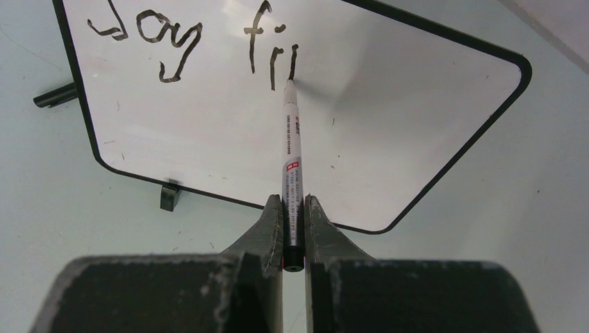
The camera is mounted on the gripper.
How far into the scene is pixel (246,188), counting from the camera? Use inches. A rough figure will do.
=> 11
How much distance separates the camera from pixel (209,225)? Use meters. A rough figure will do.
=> 0.31
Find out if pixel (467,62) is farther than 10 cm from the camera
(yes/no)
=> Yes
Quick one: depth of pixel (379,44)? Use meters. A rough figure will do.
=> 0.18
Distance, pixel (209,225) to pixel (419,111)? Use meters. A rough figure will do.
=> 0.23
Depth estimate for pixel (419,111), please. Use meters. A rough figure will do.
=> 0.21
